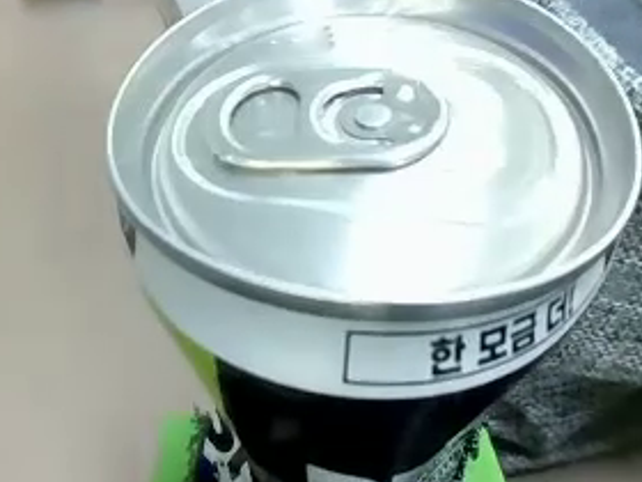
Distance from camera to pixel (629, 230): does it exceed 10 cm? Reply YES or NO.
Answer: YES.
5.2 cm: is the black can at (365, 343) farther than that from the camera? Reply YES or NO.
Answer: YES.
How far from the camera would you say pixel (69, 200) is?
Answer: About 23.6 cm from the camera.
